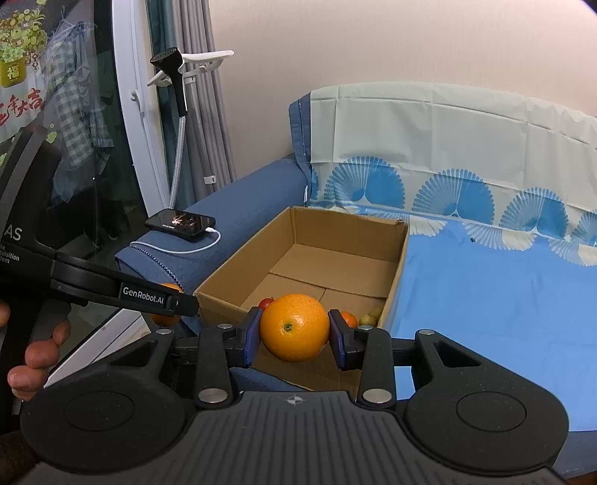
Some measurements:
i need the depth for pixel 525,207
A rough figure will do.
Answer:
about 64 cm
how far between pixel 402,113 and pixel 208,25
A rough figure will do.
Answer:
about 93 cm
Tell me if pixel 208,25 is farther away than pixel 402,113.
Answer:
yes
Which is the more distant of pixel 314,246 and pixel 206,91?
Answer:
pixel 206,91
Which object lies further away from the lens, pixel 449,234 or pixel 233,19?
Answer:
pixel 233,19
